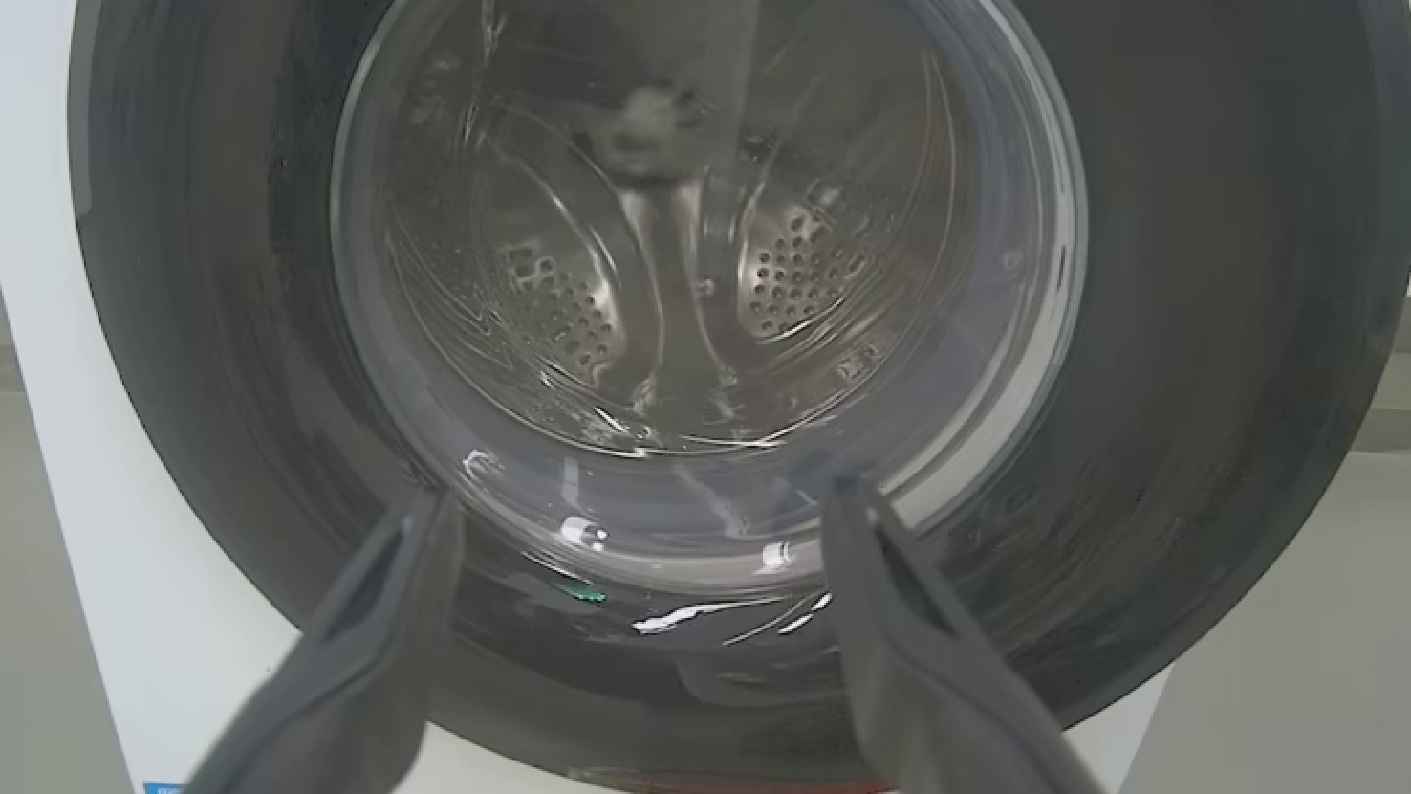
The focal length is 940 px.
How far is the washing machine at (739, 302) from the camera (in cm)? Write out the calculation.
True size ≈ 52.8 cm
Endpoints: (8, 302), (1398, 302)
Size in pixels = 1398 − 8 = 1390 px
Depth = focal length × true size / size in pixels = 940 × 52.8 / 1390 = 35.7 cm
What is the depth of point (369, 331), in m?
0.415
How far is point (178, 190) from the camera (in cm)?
35.1
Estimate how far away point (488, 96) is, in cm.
38.9
